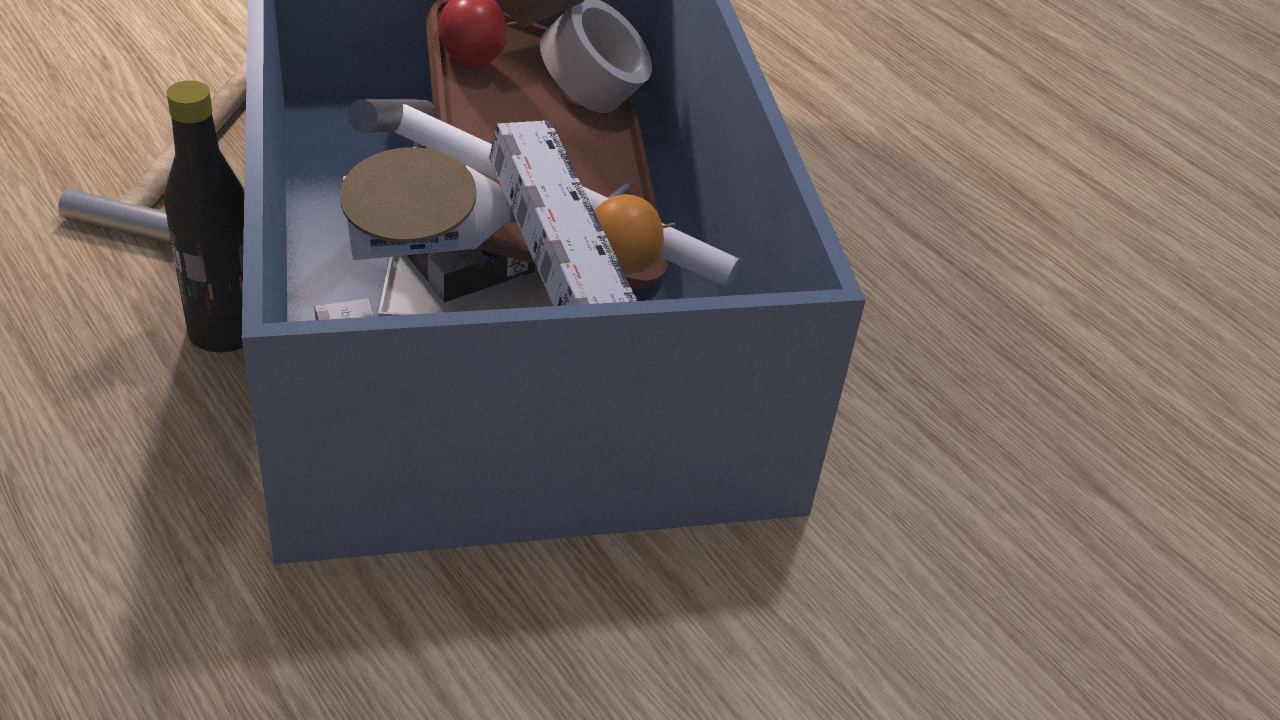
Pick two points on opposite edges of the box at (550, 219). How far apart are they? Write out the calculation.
Actual size ≈ 5.6 cm
Opposite edges: (522, 233), (589, 201)
Size in pixels = sqrt((589 - 522)^2 + (233 - 201)^2) = 74 px
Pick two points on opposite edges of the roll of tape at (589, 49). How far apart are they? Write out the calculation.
Actual size ≈ 9.7 cm
Opposite edges: (558, 18), (632, 92)
Size in pixels = sqrt((632 - 558)^2 + (92 - 18)^2) = 105 px
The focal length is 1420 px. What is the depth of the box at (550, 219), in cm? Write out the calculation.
Distance from the camera = focal length * actual size / size in pixels = 1420 * 5.6 / 74 = 107.5 cm
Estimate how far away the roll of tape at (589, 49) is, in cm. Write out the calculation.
Distance from the camera = focal length * actual size / size in pixels = 1420 * 9.7 / 105 = 131.2 cm
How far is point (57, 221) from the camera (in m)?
1.263
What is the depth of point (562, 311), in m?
0.903
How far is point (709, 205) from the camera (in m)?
1.279
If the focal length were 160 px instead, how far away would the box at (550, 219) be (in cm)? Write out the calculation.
Distance from the camera = focal length * actual size / size in pixels = 160 * 5.6 / 74 = 12.1 cm
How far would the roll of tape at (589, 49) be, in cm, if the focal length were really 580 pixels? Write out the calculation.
Distance from the camera = focal length * actual size / size in pixels = 580 * 9.7 / 105 = 53.6 cm
